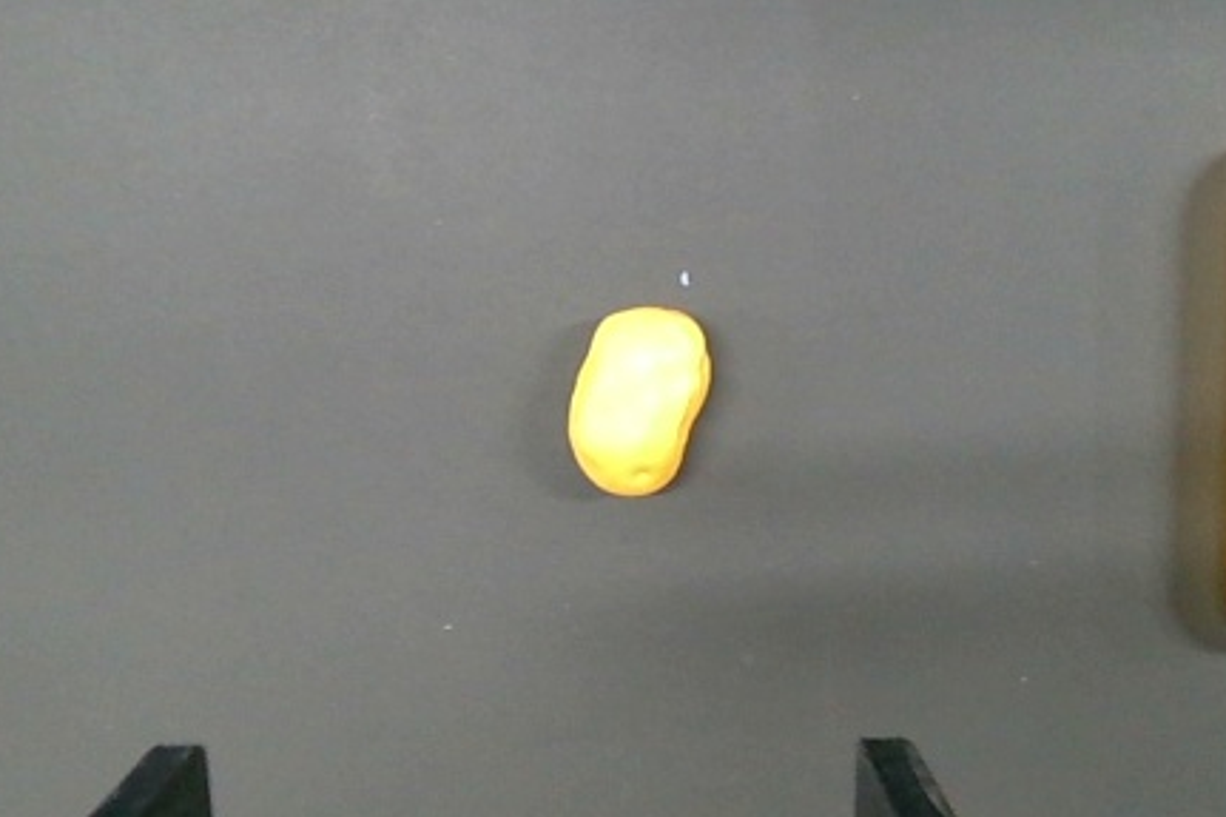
The actual length of the potato is close to 9.1 centimetres.
The real-world width of the potato is close to 5.9 centimetres.
By my estimate, the potato is 51.0 centimetres from the camera.
